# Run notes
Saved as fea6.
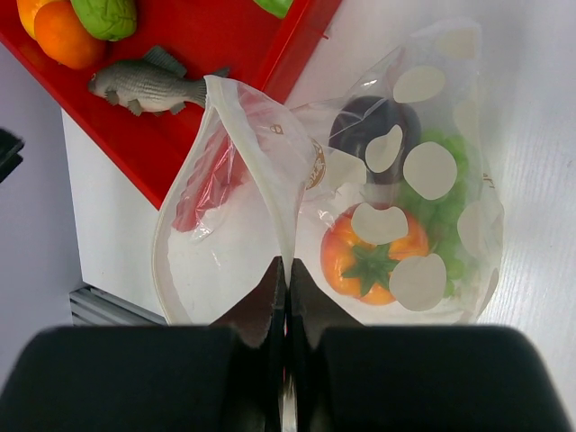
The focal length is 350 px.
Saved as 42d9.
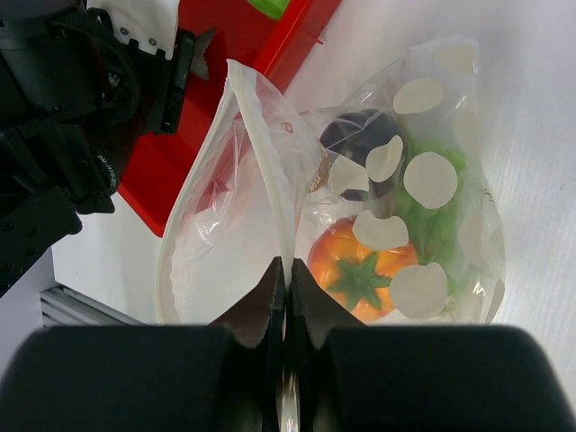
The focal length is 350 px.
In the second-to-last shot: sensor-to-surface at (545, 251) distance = 27.9 cm
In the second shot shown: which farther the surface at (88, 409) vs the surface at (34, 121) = The surface at (34, 121)
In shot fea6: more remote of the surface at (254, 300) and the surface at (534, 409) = The surface at (254, 300)
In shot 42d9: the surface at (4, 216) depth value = 18.1 cm
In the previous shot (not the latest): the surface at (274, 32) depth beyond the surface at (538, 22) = 9.9 cm
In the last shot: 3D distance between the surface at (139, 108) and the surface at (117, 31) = 5.1 cm
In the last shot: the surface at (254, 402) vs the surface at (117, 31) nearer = The surface at (254, 402)
